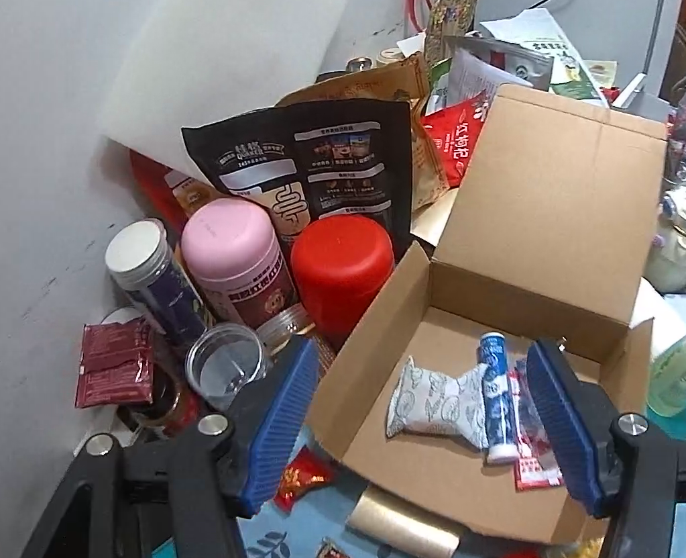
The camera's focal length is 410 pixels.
Input: Give the depth of the white patterned packet at (434, 401) relative to the camera.
Output: about 0.387 metres
Input: Compute the depth of the blue tube at (495, 392) in camera coordinates.
Output: about 0.393 metres
Input: Using depth, how far is the red jar at (343, 270) from the open cardboard box at (379, 338)?
Output: about 0.074 metres
